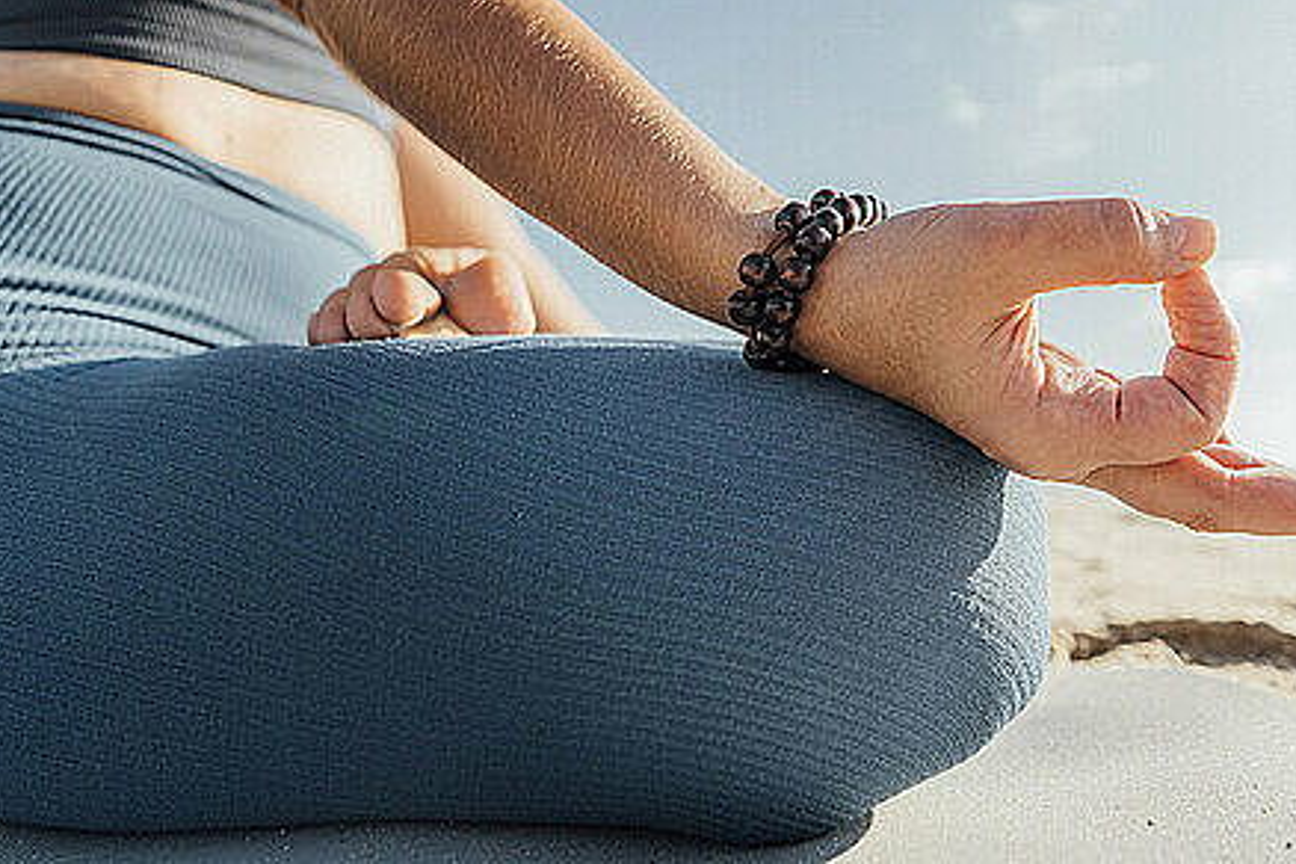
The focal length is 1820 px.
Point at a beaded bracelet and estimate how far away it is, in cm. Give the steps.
Pixel: (791, 273)
Endpoints: (744, 359), (838, 190)
Apparent span = sqrt((838 - 744)^2 + (359 - 190)^2) = 193 px
Real span ≈ 6.3 cm
Depth = focal length * real span / apparent span = 1820 * 6.3 / 193 = 59.4 cm
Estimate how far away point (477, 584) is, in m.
0.579
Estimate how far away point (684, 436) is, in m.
0.594
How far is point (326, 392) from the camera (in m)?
0.619
